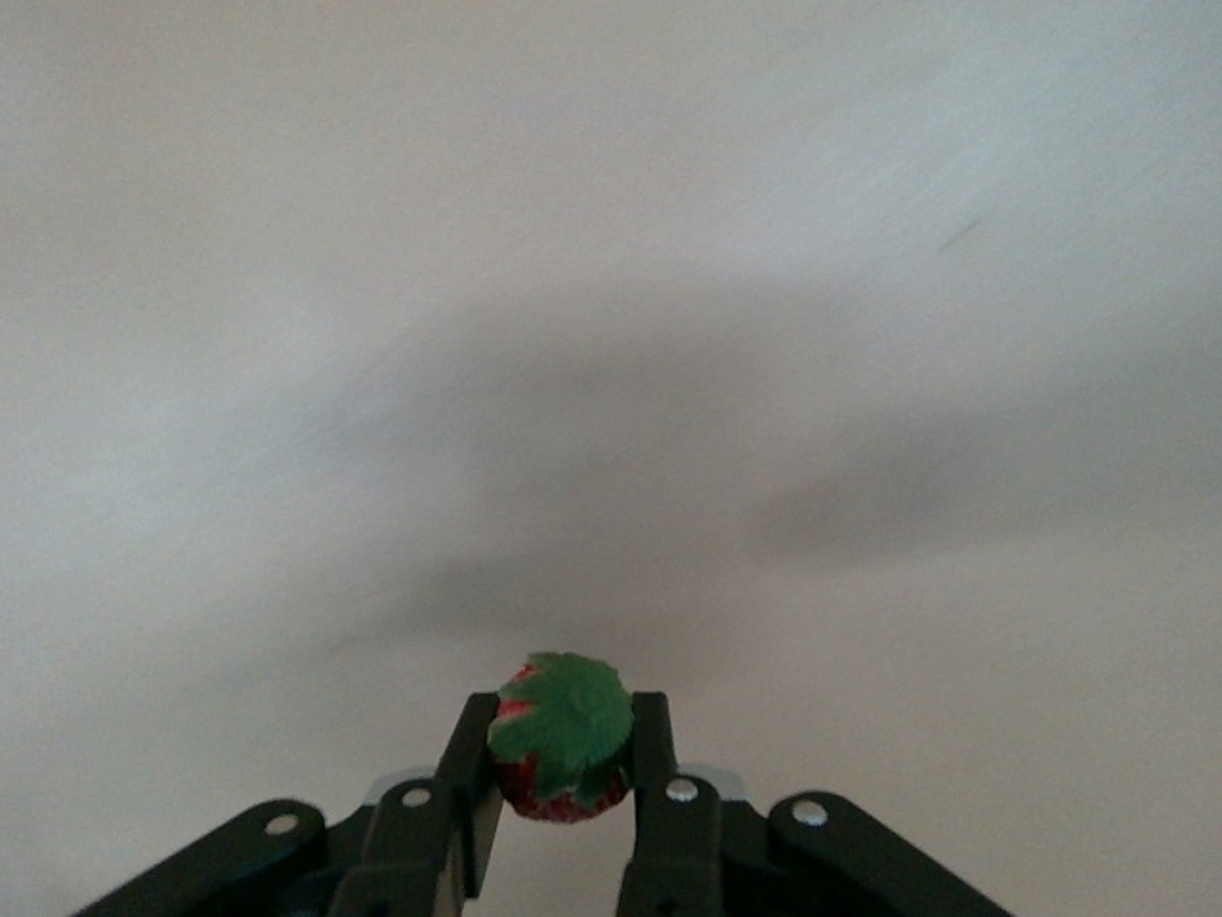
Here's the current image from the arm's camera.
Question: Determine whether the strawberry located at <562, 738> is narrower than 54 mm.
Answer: yep

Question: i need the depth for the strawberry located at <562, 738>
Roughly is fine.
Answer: Roughly 0.14 m from the viewpoint.

